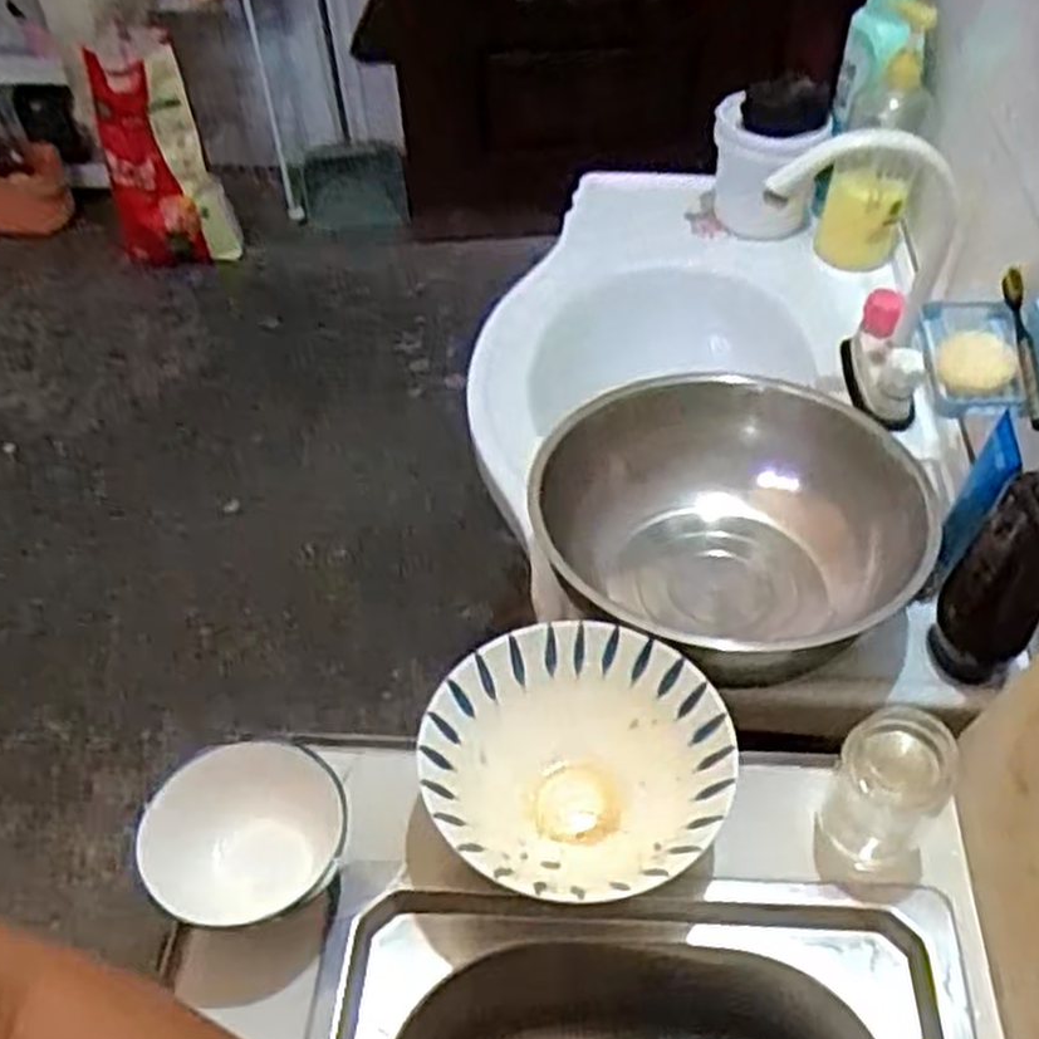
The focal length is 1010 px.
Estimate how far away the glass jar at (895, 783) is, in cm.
66.0
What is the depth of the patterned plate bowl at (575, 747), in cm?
67.2
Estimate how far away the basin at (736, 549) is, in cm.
83.2
